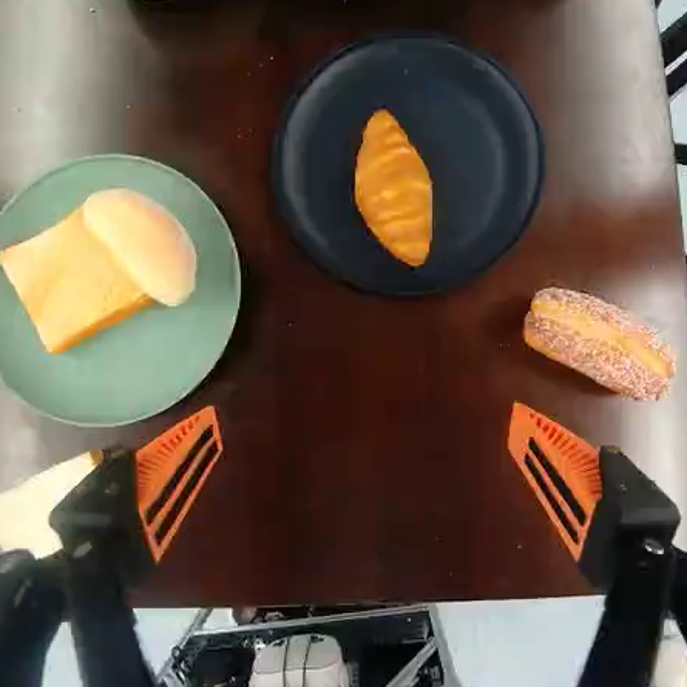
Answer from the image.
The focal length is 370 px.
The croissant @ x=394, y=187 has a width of 0.07 m.
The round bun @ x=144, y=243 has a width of 0.06 m.
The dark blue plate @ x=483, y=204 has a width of 0.26 m.
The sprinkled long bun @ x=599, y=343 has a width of 0.06 m.
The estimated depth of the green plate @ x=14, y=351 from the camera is 0.35 m.
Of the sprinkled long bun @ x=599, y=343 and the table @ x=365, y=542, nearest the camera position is the sprinkled long bun.
